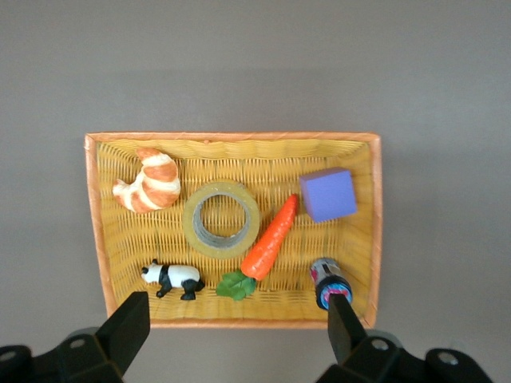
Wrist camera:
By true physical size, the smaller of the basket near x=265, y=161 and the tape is the tape.
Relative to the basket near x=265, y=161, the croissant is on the left in the image.
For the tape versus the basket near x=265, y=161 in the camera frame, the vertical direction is down.
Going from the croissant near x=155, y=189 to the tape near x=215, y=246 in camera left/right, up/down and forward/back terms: 8.1 cm to the right, 8.2 cm down and 1.9 cm forward.
